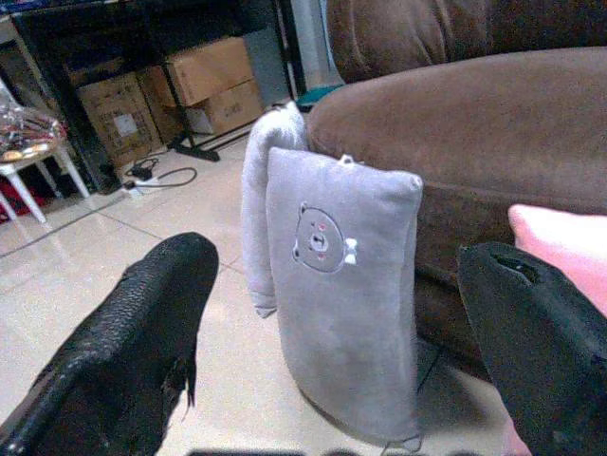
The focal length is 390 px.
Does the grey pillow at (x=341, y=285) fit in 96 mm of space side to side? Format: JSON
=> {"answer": false}
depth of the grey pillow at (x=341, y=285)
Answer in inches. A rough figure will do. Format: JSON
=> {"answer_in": 18}
